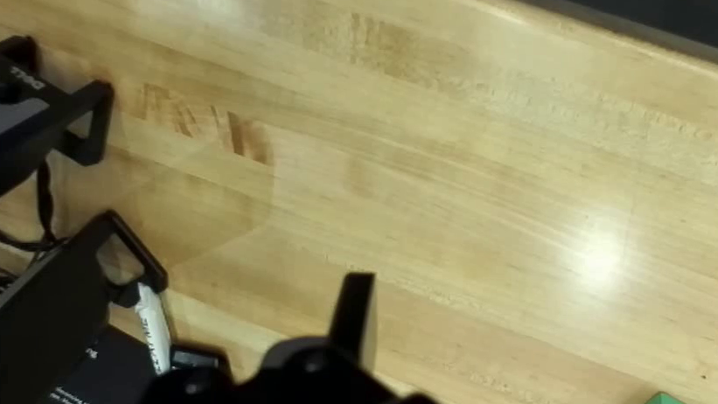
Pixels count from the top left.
Q: the camera and the spot at pixel x=605, y=213 less than 40 cm apart? Reply YES or NO.
A: YES
Q: Let me know the depth of the spot at pixel x=496, y=279.
A: Around 36.8 cm
Q: What is the distance between the camera and the spot at pixel x=329, y=149?
A: Around 37.1 cm
Q: From where this photo was taken, how far away is the spot at pixel x=507, y=29?
A: Around 30.1 cm
